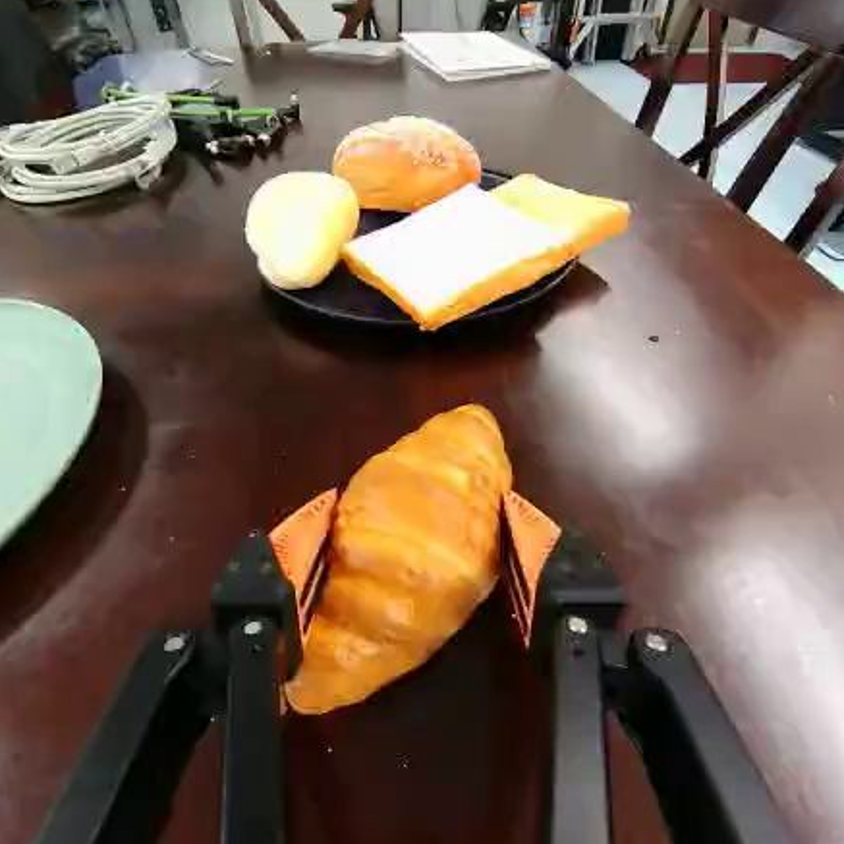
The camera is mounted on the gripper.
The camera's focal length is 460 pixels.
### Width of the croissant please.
5.8 centimeters

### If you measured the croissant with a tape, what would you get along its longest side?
11.0 centimeters

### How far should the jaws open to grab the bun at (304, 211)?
7.3 centimeters

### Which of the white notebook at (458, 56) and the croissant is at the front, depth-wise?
The croissant

